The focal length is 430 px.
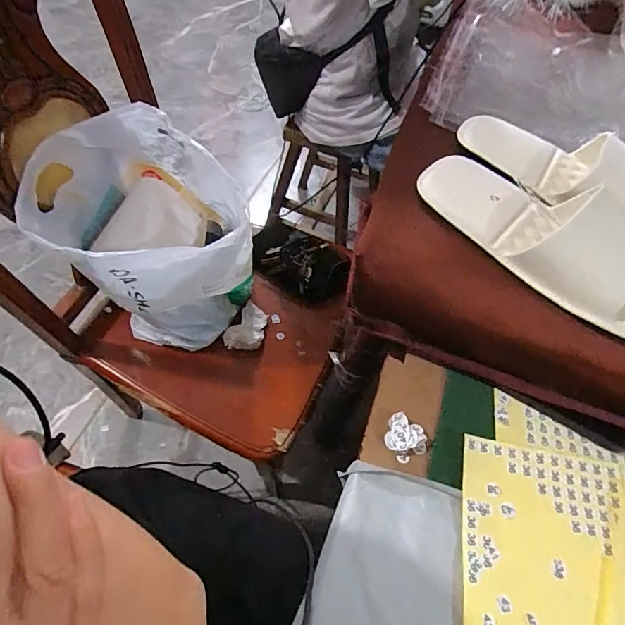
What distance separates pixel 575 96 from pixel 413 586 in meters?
0.633

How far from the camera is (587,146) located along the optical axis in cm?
49.5

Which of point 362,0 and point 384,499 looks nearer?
point 384,499

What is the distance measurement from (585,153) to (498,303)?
0.235 metres

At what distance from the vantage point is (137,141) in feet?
2.121

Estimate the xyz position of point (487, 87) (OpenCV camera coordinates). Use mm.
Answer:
(232, -300, 560)

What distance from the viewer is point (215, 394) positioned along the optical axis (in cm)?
73.3

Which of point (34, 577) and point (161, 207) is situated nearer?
point (34, 577)

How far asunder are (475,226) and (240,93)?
5.530 feet

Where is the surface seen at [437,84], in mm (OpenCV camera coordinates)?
(162, -297, 546)

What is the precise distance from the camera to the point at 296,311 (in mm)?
765

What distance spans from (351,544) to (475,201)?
0.356 m

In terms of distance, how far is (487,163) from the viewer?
47.8 cm

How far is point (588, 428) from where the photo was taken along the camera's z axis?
0.447 meters

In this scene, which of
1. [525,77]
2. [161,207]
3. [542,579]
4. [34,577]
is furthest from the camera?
[161,207]

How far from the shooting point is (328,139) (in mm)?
901

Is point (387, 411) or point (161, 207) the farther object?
point (161, 207)

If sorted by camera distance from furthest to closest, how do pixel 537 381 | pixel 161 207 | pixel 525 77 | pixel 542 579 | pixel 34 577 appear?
pixel 161 207 → pixel 525 77 → pixel 537 381 → pixel 542 579 → pixel 34 577

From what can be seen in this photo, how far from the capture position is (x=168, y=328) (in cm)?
67.1

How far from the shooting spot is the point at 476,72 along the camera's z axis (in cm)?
57.6

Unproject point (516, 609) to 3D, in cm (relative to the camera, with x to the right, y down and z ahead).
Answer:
(17.1, 24.9, 36.4)

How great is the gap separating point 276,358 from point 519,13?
0.688 m

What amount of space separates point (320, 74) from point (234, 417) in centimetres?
66.4
